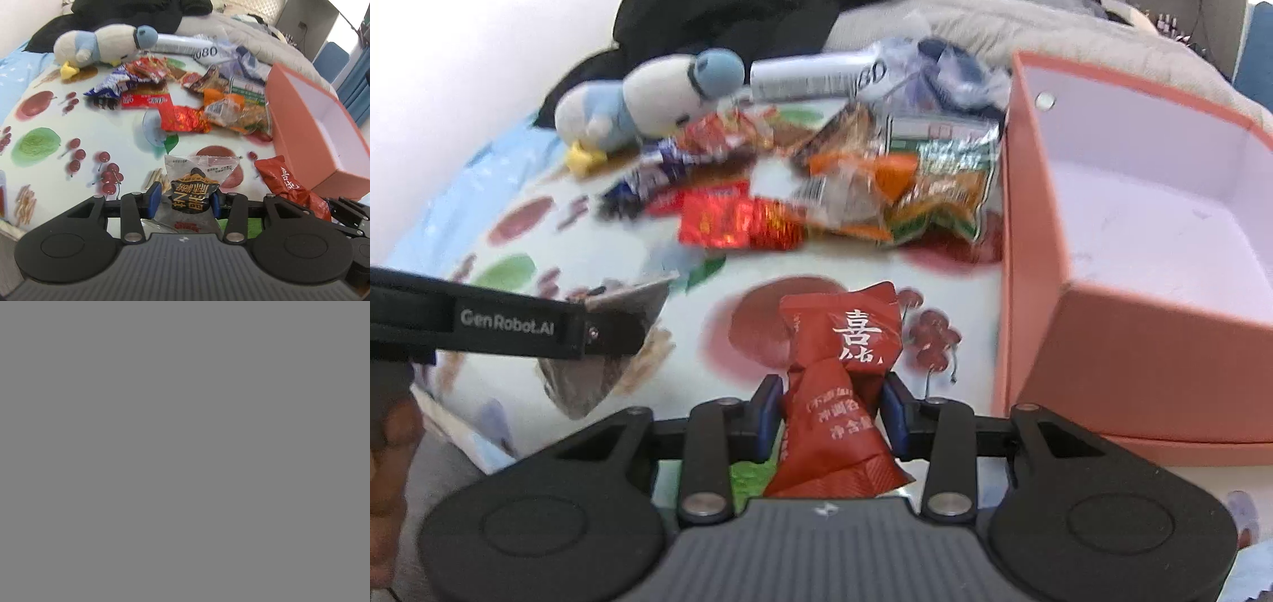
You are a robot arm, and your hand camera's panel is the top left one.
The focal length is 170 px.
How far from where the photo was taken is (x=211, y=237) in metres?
0.061

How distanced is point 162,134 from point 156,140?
0.64 inches

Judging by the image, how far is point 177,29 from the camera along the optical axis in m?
0.529

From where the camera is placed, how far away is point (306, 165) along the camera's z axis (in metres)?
0.229

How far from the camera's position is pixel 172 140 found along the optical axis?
283 mm

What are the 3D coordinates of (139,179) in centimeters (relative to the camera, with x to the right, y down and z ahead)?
(-6.2, 4.7, 22.8)

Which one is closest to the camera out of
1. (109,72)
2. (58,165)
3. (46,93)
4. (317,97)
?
(58,165)

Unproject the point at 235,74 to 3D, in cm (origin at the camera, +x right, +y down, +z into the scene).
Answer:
(13.1, -18.5, 40.9)

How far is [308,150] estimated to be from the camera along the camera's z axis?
23.1cm

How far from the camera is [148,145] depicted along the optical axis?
26.7 cm

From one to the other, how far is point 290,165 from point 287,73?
274 mm

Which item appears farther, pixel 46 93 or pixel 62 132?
pixel 46 93

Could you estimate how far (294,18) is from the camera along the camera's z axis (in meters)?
1.272

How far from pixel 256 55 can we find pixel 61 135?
730 millimetres

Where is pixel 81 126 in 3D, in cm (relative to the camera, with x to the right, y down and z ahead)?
(-17.6, -3.3, 25.7)

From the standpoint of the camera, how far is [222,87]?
0.364 metres

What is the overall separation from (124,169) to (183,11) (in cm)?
65.0

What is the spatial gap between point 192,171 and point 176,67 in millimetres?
372

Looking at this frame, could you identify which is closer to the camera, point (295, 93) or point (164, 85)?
point (295, 93)

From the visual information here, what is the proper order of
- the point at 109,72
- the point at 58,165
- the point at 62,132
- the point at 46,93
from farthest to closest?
the point at 109,72 > the point at 46,93 > the point at 62,132 > the point at 58,165

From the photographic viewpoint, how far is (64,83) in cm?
31.0

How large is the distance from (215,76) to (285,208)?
349 millimetres

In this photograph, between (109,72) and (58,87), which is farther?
(109,72)
